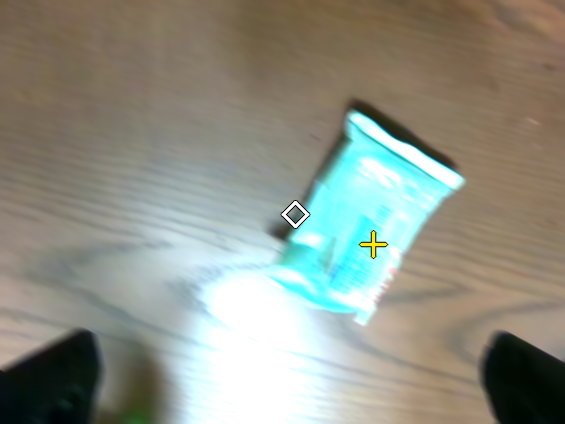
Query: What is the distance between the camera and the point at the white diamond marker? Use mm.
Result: approx. 281 millimeters
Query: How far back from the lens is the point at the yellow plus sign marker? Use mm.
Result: approx. 247 millimeters
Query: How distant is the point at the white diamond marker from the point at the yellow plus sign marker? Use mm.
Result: approx. 60 millimeters
